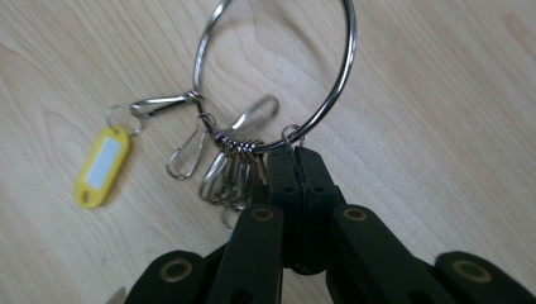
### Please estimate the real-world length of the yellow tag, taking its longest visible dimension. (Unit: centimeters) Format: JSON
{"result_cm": 4.8}

